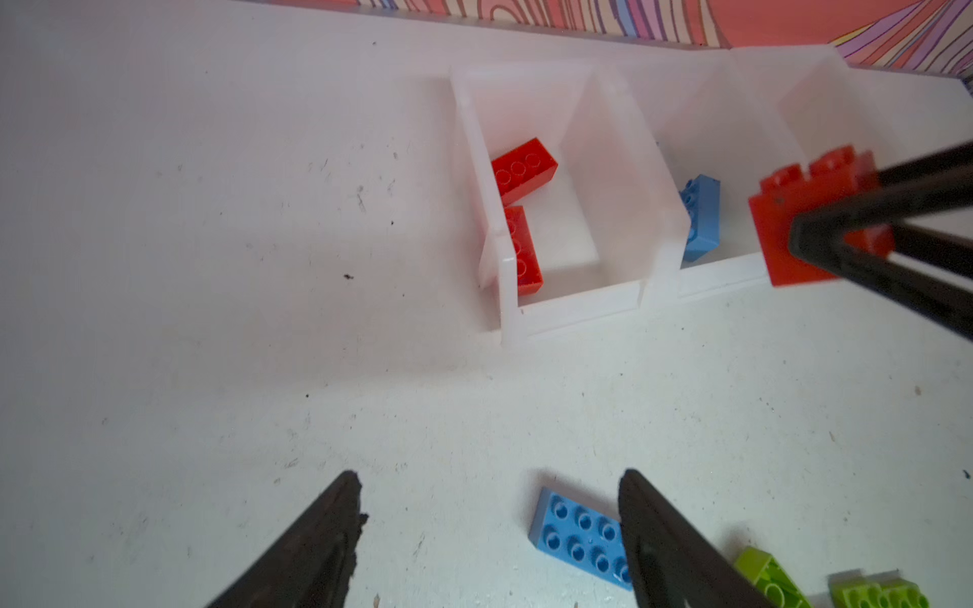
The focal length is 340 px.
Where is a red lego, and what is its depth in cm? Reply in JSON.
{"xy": [525, 167], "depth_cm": 28.6}
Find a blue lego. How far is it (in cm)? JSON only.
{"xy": [572, 533], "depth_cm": 21.2}
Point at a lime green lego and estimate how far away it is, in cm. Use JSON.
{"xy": [761, 571], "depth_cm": 21.8}
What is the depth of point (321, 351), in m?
0.241
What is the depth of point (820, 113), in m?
0.325
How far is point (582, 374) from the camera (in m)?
0.263
